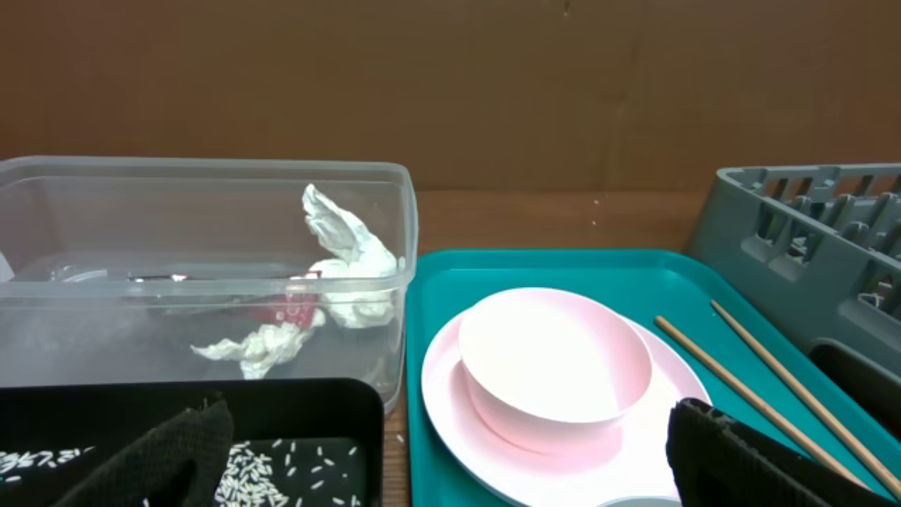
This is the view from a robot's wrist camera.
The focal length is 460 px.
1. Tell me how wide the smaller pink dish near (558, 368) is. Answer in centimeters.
around 11 cm
